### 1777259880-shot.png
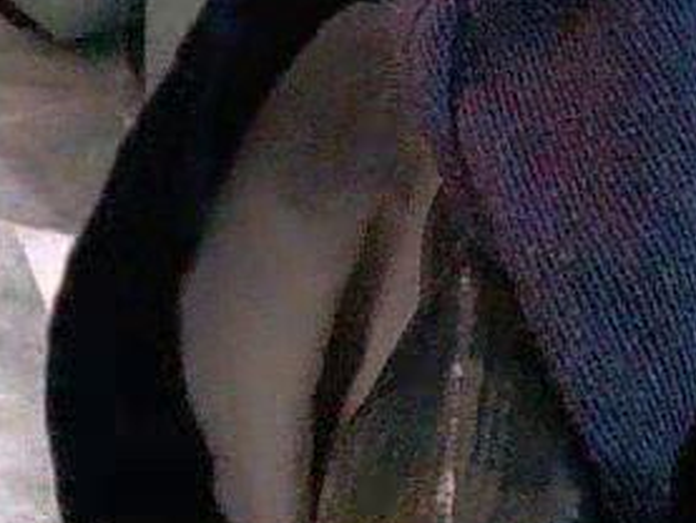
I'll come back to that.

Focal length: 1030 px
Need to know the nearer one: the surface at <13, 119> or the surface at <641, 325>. the surface at <641, 325>
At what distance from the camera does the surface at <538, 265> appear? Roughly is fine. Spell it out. six centimetres
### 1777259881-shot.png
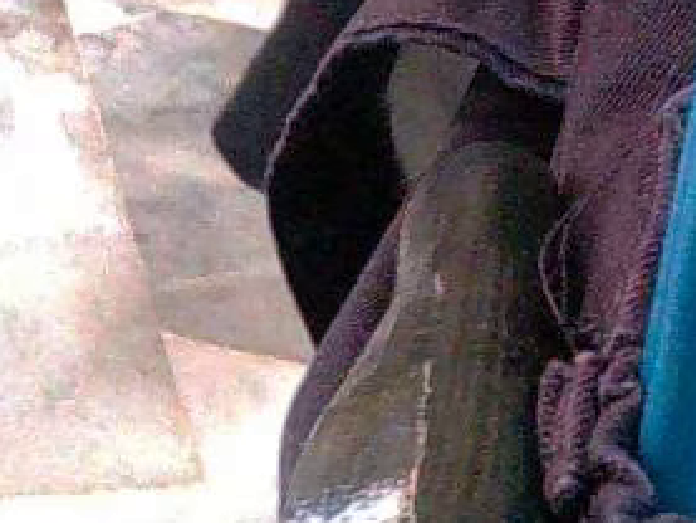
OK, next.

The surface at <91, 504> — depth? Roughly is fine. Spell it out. eighty-two centimetres
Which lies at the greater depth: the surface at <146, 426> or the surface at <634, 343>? the surface at <146, 426>
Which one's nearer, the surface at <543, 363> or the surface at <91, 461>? the surface at <543, 363>
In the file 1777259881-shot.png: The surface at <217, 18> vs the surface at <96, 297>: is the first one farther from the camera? yep
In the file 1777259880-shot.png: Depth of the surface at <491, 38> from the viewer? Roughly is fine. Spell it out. seven centimetres
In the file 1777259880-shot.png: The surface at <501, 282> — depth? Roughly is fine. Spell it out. seven centimetres
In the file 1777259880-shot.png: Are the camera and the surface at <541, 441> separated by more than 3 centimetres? yep
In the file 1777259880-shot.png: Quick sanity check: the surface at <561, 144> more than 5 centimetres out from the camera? yep
